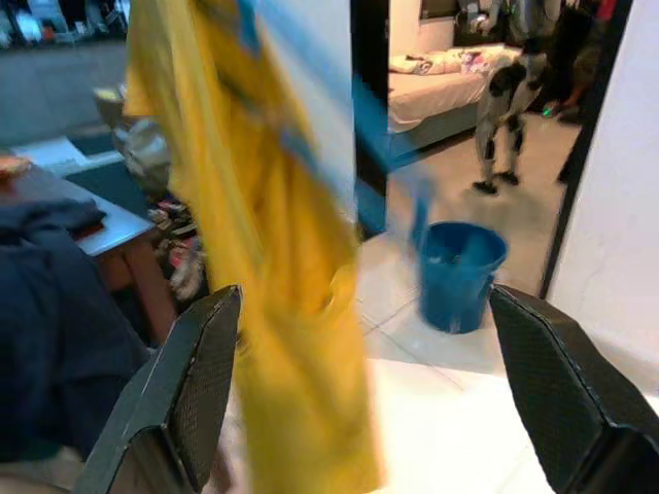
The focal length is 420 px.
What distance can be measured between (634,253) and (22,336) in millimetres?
1205

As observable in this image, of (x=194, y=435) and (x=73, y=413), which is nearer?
(x=194, y=435)

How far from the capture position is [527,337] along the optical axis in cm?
9.1

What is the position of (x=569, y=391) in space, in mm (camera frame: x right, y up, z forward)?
(44, -27, 76)

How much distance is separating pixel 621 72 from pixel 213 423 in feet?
3.603

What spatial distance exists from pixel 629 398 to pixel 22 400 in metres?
0.609

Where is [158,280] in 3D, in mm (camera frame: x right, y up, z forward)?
(-278, -63, 686)

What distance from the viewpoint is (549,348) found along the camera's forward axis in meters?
0.083

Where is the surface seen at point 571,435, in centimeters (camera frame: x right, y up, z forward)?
(4.5, -3.6, 7.7)

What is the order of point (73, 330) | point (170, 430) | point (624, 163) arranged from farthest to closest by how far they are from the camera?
1. point (624, 163)
2. point (73, 330)
3. point (170, 430)

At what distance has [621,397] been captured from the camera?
0.069 meters

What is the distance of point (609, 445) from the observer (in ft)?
0.216

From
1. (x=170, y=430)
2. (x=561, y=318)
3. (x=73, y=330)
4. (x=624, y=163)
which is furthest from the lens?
(x=624, y=163)

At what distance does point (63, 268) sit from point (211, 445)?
0.535 meters

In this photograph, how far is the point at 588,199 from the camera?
1.026 meters

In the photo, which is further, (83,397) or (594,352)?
(83,397)

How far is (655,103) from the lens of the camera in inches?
33.89

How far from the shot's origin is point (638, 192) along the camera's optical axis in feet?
3.083

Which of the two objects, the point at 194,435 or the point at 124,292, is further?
the point at 124,292

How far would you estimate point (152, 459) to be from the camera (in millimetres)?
65

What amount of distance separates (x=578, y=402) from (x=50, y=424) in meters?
0.683

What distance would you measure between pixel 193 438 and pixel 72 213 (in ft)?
2.167

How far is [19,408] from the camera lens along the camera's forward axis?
49.3 cm
